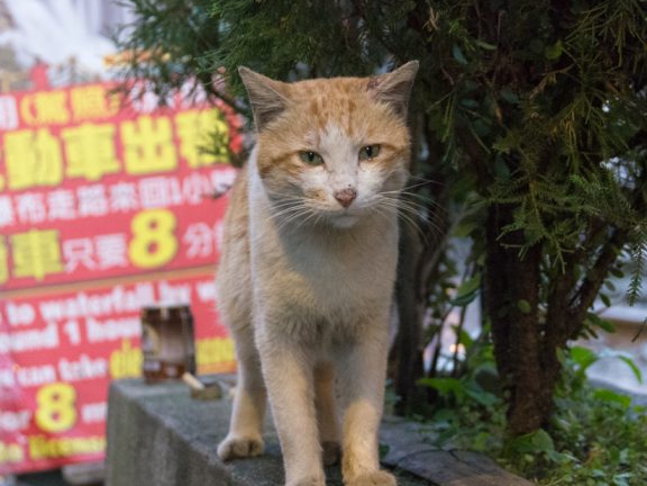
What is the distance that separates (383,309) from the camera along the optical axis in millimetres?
2530

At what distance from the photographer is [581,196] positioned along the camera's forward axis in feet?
7.39

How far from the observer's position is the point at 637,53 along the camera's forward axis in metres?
2.37

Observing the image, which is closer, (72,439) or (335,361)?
(335,361)

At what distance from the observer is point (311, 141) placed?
2.35 metres

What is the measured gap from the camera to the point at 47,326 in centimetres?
483

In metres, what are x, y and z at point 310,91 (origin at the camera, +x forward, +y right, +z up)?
(2.44, -0.03, 0.33)

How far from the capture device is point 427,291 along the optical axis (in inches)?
146

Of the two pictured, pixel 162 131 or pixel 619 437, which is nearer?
pixel 619 437

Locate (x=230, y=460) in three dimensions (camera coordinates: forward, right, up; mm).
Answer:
(2821, -234, -550)

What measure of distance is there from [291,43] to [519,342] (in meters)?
0.94

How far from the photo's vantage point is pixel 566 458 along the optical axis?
105 inches

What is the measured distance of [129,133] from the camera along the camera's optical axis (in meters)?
4.91

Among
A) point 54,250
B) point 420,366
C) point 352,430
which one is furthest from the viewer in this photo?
point 54,250

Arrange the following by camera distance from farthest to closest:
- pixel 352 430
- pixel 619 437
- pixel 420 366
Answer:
pixel 420 366
pixel 619 437
pixel 352 430

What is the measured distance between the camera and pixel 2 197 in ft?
15.6

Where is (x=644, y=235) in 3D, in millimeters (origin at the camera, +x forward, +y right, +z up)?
(2174, 618, 14)

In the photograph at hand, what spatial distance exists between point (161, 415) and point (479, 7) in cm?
161

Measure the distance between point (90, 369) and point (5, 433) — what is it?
45 centimetres

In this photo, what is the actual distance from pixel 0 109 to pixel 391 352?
207 centimetres

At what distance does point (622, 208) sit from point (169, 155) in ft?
9.80

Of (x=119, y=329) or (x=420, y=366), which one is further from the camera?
(x=119, y=329)

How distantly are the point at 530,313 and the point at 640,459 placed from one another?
483mm
